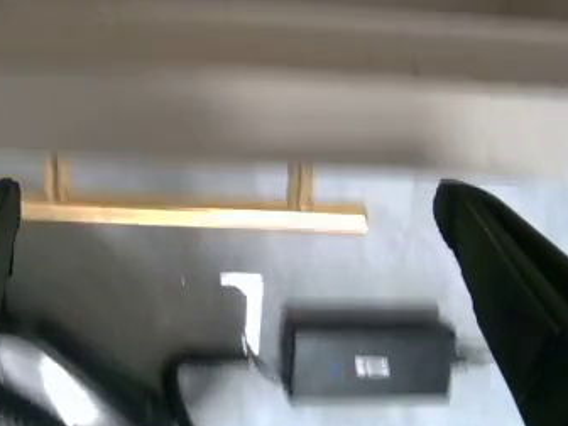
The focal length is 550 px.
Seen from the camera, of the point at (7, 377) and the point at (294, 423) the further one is the point at (294, 423).
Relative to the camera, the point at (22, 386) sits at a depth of 39.9 cm.
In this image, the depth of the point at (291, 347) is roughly 67.6 cm.
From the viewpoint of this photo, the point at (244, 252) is 66.7 cm away.
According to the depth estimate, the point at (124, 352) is 66.8 cm from the camera.
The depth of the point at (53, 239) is 61.8 cm.
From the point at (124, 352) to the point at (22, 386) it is 27.2 cm.
